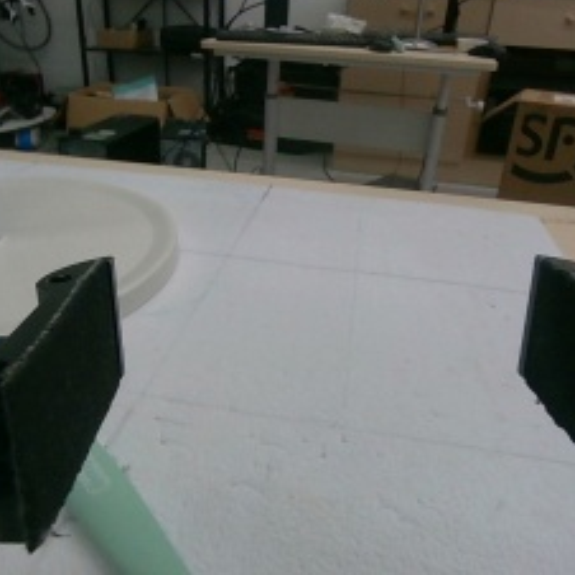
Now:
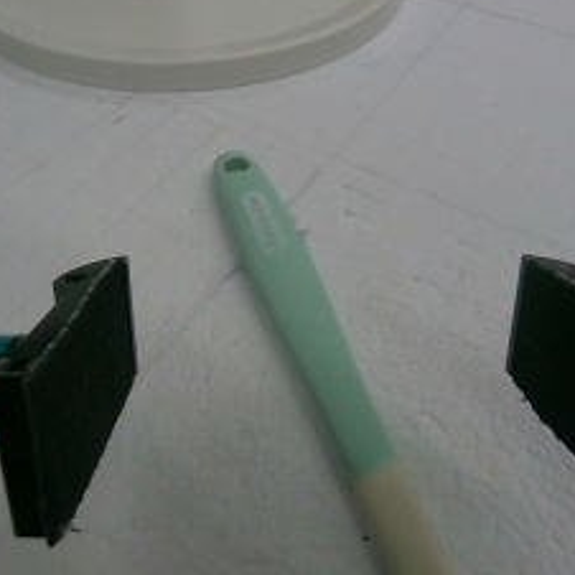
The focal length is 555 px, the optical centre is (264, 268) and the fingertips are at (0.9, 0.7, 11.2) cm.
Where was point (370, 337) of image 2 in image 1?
[202, 548]
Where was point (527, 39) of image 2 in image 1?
[279, 274]
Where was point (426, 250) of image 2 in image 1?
[236, 456]
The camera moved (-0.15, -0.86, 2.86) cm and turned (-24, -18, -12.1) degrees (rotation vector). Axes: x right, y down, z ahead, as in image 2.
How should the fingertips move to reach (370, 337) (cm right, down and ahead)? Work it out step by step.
Same point in image 1: (202, 548)
Lens distortion: small
Without the rotation = (202, 548) rotated by (24, 18, 12.1) degrees = (348, 296)
Shift in y = 296 − 337 = -41 px
Pixels from centre = 296 − 268 = 28 px
Depth = (focal length × move down − pixels from centre × move ahead) / shift = (555 × (-0.86) − 28 × 2.86) / (-41) = (-477.3 − 80.08) / (-41) = -557.38 / (-41) = 13.6 cm
Right of the camera = (x − centre x) × depth / focal length = (370 − 264) × 13.6 / 555 = 2.6 cm
Down from the camera = (y − centre y) × depth / focal length = (337 − 268) × 13.6 / 555 = 1.7 cm
Offset = (right, down, depth) − fingertips = (2.6, 1.7, 13.6) − (0.9, 0.7, 11.2) = (1.7, 1.0, 2.4) cm
Would the fingertips close on that exact spot? no
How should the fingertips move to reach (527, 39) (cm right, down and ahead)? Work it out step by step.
Same point in image 1: (279, 274)
Lens distortion: small, but the shift is too small to rely on once the turn is undone
Depth ≈ 23.3 cm
Right of the camera ≈ 11.2 cm
Down from the camera ≈ -9.7 cm
Offset = (right, down, depth) − fingertips = (11.2, -9.7, 23.3) − (0.9, 0.7, 11.2) = (10.3, -10.4, 12.1) cm
Would the fingertips close on that exact spot? no
